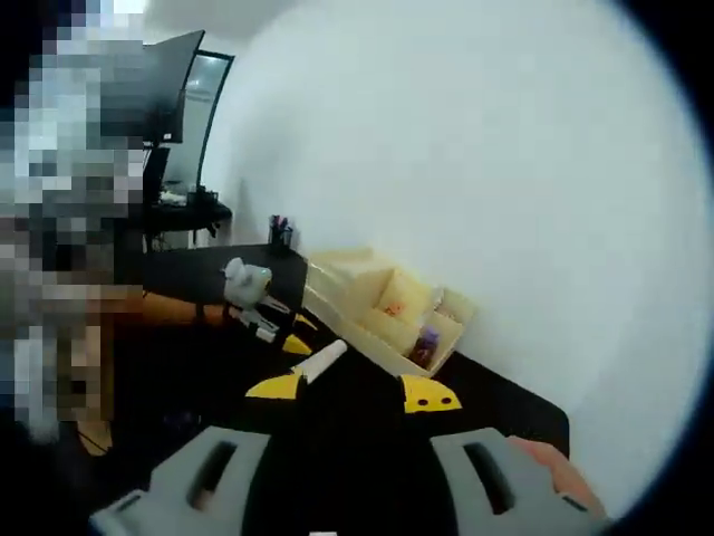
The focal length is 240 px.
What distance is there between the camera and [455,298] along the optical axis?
517 mm

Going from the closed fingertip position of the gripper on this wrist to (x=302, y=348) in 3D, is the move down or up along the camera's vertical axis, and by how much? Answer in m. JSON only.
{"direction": "down", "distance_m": 0.082}

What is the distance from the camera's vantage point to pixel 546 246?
37.4 cm

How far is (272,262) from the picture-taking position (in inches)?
30.60

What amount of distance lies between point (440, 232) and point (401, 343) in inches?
10.80

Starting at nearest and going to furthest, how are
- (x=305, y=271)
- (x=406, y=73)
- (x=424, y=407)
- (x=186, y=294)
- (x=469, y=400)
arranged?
(x=424, y=407) < (x=469, y=400) < (x=186, y=294) < (x=406, y=73) < (x=305, y=271)

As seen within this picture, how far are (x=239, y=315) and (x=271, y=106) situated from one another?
1168 millimetres

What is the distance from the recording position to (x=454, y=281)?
526mm

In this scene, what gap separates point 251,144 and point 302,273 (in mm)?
945

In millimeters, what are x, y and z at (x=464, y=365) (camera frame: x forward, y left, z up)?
(478, -258, -232)

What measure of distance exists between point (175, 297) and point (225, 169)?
1405 mm

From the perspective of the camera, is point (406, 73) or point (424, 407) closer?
point (424, 407)

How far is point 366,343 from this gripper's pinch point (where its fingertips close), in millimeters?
331

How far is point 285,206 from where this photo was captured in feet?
3.142

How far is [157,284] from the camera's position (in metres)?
0.448

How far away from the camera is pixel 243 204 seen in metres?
1.249

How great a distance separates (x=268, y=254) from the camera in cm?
83.8

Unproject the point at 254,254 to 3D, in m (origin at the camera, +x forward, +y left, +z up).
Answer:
(0.805, 0.362, 0.047)

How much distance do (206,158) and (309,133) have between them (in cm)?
180.4

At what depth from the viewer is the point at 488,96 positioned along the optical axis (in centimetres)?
39.1

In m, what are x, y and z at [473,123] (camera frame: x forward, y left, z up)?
(0.435, -0.284, 0.343)

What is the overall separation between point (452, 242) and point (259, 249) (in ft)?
2.252

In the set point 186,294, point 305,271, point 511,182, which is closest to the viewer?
point 511,182

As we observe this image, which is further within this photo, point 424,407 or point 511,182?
point 511,182

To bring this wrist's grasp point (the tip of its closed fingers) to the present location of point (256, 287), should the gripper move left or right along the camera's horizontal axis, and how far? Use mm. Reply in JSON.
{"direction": "left", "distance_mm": 173}

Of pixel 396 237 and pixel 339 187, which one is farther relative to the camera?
pixel 339 187

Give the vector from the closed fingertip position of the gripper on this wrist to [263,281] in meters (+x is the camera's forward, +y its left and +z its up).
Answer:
(0.247, 0.163, 0.030)
